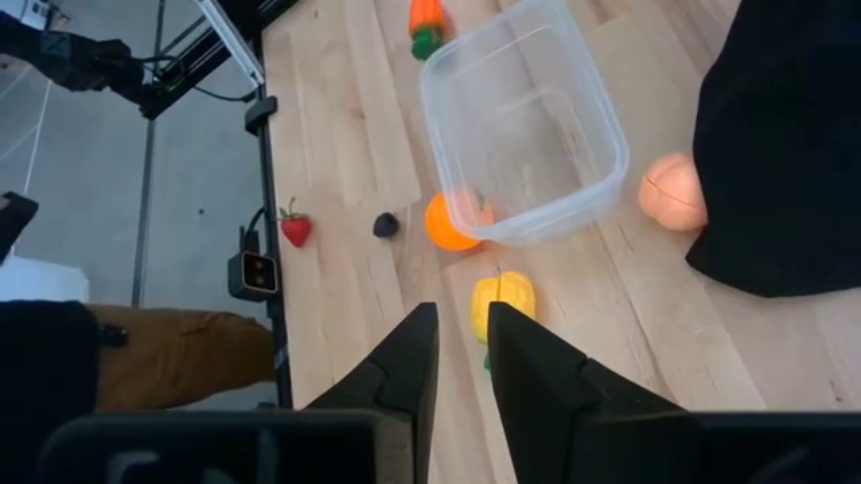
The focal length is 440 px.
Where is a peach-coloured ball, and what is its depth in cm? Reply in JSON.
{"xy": [670, 199], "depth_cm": 27.9}
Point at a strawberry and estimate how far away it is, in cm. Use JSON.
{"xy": [293, 221], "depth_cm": 48.4}
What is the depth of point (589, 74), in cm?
28.9
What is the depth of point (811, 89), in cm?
22.2
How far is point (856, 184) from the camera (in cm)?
22.7
